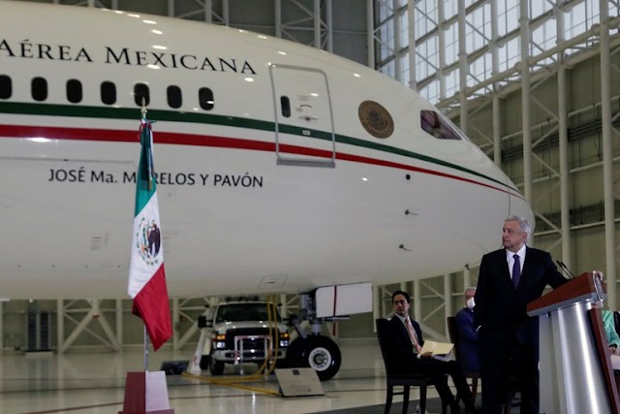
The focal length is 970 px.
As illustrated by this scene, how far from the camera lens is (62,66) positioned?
10.2 metres

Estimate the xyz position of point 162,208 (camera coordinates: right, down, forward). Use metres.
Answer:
(-1.60, 0.02, 10.49)

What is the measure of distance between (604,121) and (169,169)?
1085 cm

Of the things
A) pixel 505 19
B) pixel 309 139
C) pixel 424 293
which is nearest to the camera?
pixel 309 139

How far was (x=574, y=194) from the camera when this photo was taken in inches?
837

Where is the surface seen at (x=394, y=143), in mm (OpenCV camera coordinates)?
(1034, -780, 11828)

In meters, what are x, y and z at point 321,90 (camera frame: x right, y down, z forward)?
(0.13, -1.40, 11.68)

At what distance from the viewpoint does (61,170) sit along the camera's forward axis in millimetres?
10023

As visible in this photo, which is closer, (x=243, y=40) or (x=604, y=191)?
(x=243, y=40)

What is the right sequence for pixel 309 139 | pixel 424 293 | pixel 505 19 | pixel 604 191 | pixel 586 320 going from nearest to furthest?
1. pixel 586 320
2. pixel 309 139
3. pixel 604 191
4. pixel 505 19
5. pixel 424 293

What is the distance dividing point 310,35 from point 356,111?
800 inches

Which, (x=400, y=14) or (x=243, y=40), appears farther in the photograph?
(x=400, y=14)

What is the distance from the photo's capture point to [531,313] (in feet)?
18.5

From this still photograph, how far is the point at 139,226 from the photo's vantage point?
6.11m

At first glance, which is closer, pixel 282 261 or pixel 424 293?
pixel 282 261

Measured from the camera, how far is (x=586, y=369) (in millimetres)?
5121

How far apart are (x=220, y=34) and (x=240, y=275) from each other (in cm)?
290

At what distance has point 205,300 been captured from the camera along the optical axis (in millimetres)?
30078

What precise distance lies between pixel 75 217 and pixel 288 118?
2.69 meters

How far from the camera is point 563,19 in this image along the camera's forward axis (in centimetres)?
2097

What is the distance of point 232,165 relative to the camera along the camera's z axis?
10734 millimetres

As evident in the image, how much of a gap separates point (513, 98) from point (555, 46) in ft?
8.88

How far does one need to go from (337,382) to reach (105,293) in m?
3.92
